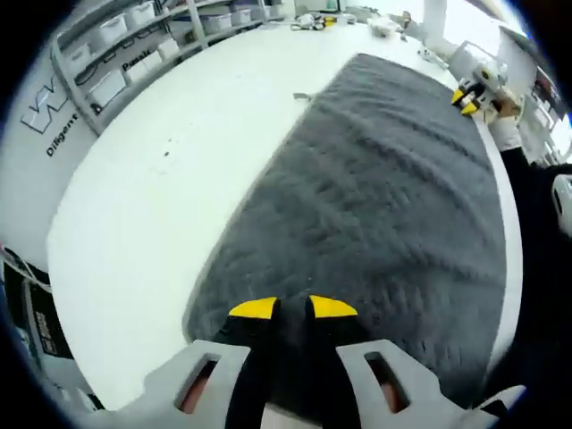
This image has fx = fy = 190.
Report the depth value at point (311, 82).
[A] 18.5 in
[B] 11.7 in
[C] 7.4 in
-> B
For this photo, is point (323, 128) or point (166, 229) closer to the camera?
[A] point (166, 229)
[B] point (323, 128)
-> A
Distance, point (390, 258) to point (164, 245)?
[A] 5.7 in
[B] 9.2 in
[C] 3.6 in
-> B
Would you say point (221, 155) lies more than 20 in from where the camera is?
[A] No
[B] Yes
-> A
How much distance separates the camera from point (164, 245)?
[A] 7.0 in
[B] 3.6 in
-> A
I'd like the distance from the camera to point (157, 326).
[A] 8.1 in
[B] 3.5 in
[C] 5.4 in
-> C
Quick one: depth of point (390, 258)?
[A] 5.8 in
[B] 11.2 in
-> A
